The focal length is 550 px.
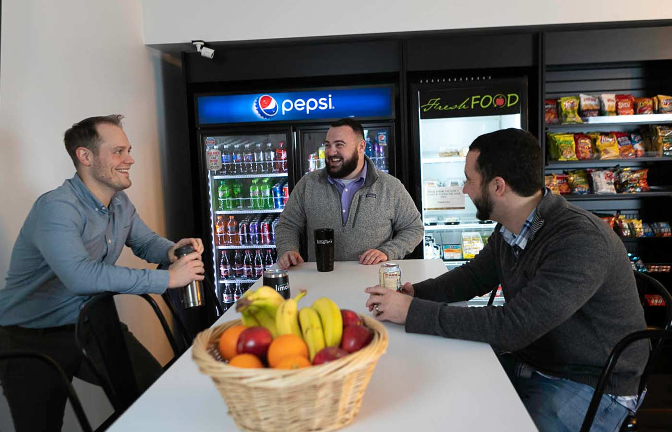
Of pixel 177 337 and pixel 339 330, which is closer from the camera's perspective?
pixel 339 330

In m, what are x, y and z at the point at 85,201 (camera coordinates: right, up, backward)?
(-1.06, 0.06, -2.34)

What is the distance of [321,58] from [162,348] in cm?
262

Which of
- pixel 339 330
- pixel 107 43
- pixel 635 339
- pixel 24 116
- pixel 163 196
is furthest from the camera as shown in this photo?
pixel 163 196

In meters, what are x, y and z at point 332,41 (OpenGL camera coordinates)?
(-0.02, 1.36, -4.30)

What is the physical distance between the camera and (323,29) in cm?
414

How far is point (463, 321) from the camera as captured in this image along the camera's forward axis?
1.58 m

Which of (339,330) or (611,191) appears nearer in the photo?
(339,330)

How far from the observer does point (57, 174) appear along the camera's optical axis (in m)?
3.07

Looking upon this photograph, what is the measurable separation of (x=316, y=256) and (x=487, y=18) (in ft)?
8.14

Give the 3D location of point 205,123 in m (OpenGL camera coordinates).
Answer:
(-1.01, 0.71, -4.27)

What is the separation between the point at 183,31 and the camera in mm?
4199

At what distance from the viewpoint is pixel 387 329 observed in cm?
169

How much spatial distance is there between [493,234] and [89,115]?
2579 mm

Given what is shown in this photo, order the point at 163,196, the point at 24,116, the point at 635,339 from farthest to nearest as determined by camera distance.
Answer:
the point at 163,196 → the point at 24,116 → the point at 635,339

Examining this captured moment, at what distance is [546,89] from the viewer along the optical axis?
4.46m

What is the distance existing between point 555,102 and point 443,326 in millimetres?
3287

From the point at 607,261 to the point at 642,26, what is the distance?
3.36 m

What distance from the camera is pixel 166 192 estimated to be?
4.55 meters

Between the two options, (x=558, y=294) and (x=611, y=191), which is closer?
(x=558, y=294)

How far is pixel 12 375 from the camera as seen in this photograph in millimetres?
2105

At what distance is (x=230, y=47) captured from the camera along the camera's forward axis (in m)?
4.31

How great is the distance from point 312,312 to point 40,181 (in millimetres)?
2366
